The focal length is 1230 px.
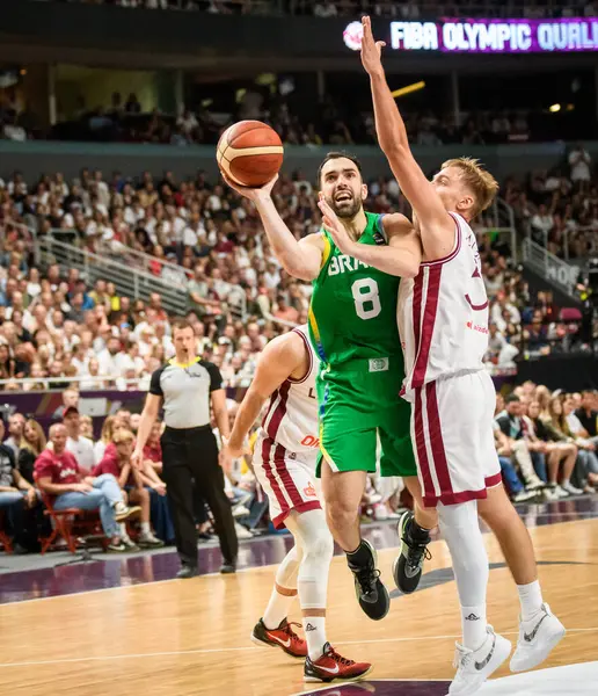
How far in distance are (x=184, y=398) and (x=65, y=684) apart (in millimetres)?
4484

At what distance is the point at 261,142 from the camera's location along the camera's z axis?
5512mm

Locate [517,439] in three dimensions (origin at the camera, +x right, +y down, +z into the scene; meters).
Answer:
(2.85, 1.19, 16.06)

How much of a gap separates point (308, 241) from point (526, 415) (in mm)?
11392

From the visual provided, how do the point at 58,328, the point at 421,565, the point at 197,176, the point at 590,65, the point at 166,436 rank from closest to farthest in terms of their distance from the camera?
the point at 421,565
the point at 166,436
the point at 58,328
the point at 197,176
the point at 590,65

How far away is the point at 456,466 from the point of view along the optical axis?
5.00 meters

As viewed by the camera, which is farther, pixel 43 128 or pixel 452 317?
pixel 43 128

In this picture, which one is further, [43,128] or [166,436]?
[43,128]

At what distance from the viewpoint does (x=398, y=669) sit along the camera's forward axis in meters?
5.77

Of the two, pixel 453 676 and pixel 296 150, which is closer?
pixel 453 676

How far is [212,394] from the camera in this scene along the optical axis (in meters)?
10.3

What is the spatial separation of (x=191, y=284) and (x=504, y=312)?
5.74 metres

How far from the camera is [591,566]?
30.2ft

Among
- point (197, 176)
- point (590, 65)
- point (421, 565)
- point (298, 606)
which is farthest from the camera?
point (590, 65)

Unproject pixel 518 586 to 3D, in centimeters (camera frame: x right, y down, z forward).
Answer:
(94, 102, 526)

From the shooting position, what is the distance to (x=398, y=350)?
5512mm

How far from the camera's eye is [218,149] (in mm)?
5723

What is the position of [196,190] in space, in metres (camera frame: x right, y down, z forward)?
(-1.94, -2.96, 23.22)

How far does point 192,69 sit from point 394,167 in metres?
23.9

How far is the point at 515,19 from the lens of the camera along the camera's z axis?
91.6 ft

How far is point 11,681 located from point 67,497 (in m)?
5.76

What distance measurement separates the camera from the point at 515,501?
603 inches

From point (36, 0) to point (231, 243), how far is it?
20.2 ft
